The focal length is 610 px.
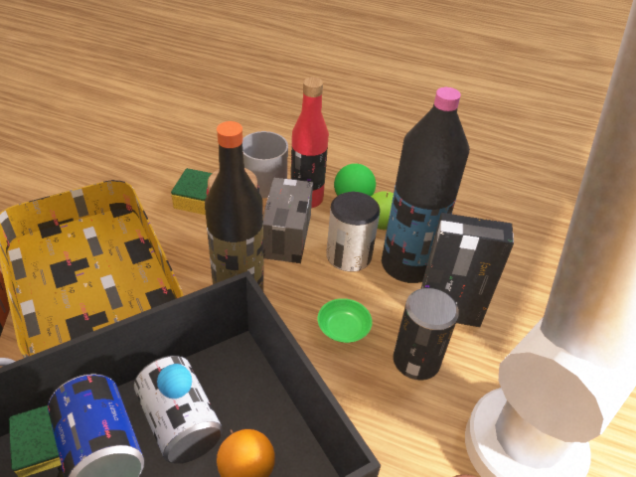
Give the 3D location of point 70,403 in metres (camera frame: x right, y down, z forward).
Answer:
(-0.252, 0.168, 0.609)

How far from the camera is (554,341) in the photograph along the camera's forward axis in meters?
0.592

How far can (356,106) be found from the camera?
4.281 ft

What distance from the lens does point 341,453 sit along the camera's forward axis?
0.694m

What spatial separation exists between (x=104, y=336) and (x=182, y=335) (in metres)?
0.110

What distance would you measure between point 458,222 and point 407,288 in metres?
0.182

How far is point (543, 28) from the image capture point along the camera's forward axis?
1611 mm

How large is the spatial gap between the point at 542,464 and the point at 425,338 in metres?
0.190

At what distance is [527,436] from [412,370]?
173mm

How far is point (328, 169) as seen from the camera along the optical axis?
45.21 inches

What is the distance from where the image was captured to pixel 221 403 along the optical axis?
786 millimetres

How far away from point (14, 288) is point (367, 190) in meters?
0.577

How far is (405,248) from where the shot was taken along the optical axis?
910mm

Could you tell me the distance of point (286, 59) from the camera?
1.435 m

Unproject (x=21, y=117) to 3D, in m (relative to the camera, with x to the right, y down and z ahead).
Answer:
(-0.603, -0.246, 1.216)

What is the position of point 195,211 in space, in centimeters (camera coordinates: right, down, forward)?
(-21.1, -4.7, 103.8)

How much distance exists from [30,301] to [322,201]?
1.647ft

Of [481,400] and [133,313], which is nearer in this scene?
[481,400]

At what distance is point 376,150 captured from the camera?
119.8cm
